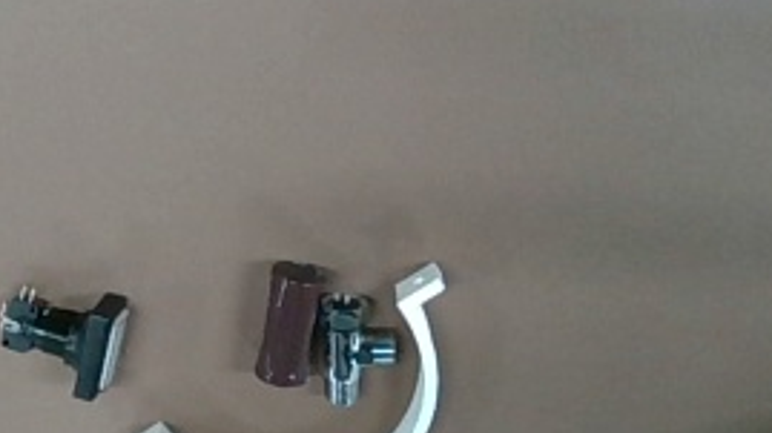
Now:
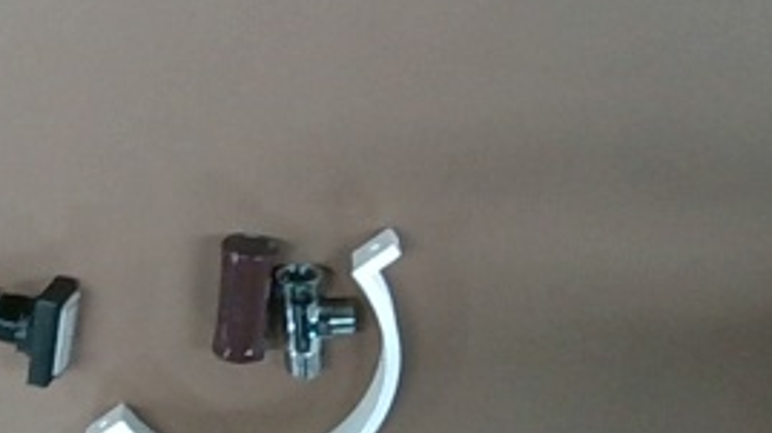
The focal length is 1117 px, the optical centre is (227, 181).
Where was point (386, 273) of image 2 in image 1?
[427, 307]
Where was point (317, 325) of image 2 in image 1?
[358, 353]
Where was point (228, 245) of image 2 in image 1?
[277, 270]
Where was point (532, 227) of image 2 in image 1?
[570, 269]
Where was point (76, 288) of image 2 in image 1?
[125, 305]
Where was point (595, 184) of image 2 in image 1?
[633, 231]
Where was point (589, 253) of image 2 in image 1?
[624, 297]
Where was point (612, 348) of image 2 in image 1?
[641, 391]
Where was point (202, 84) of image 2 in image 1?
[262, 114]
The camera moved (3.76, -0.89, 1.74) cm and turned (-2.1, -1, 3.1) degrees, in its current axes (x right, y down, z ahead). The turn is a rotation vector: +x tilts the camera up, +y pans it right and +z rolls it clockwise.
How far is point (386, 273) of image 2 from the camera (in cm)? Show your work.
Same point in image 1: (427, 307)
Lens distortion: small
With the camera's turn undone = (427, 307) rotated by (2.1, 1, -3.1) degrees = (452, 255)
Shift in x = 452 − 386 = 66 px
Pixels from centre = 452 − 227 = 225 px
Depth = (focal length × move right − pixels from centre × move ahead) / shift = (1117 × 3.76 − 225 × 1.74) / 66 = (4199.92 − 391.5) / 66 = 3808.42 / 66 = 57.7 cm
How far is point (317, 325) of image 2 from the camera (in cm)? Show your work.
Same point in image 1: (358, 353)
Lens distortion: small
With the camera's turn undone = (358, 353) rotated by (2.1, 1, -3.1) degrees = (385, 304)
Shift in x = 385 − 317 = 68 px
Pixels from centre = 385 − 227 = 158 px
Depth = (focal length × move right − pixels from centre × move ahead) / shift = (1117 × 3.76 − 158 × 1.74) / 68 = (4199.92 − 274.92) / 68 = 3925 / 68 = 57.7 cm
